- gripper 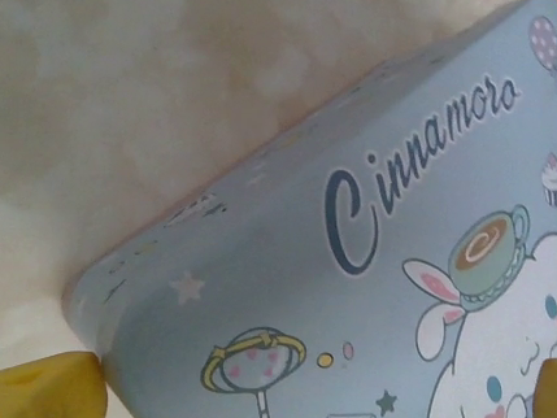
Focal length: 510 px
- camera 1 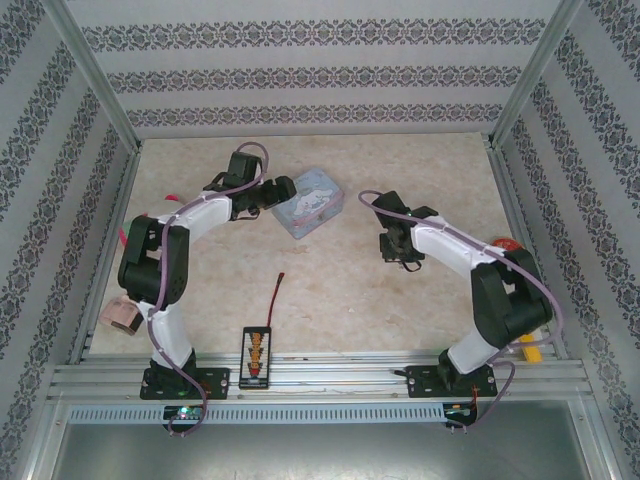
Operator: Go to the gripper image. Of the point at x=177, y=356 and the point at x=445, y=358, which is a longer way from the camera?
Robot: point at x=445, y=358
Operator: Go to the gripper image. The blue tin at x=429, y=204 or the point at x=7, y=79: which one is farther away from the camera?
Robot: point at x=7, y=79
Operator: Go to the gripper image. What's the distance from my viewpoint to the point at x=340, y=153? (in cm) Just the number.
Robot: 11.6
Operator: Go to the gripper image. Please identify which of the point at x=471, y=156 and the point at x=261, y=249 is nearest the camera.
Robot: point at x=261, y=249
